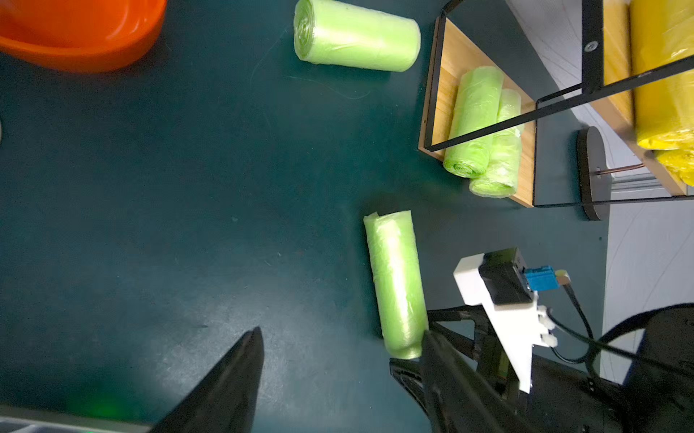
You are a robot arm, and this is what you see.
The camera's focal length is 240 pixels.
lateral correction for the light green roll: right 5cm
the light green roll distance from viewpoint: 23cm
